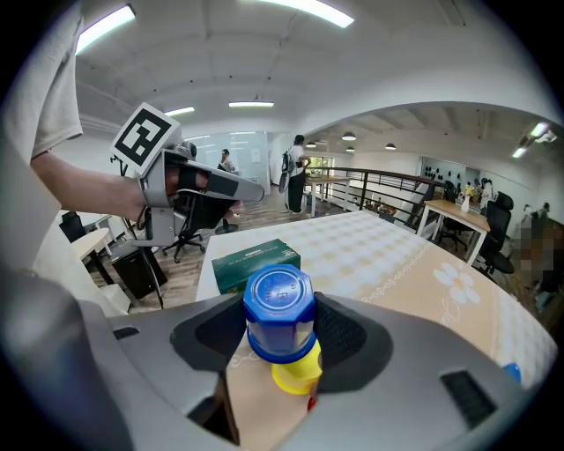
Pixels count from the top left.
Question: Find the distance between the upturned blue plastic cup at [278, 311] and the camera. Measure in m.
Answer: Depth: 0.07 m.

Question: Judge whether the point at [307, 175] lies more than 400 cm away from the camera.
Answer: no

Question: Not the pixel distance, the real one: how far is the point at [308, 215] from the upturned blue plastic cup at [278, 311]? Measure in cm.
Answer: Best guess: 267 cm.

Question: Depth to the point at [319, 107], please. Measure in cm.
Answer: That's 264 cm.

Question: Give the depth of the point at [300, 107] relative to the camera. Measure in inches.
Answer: Roughly 128 in.

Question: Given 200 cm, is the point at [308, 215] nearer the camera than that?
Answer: no

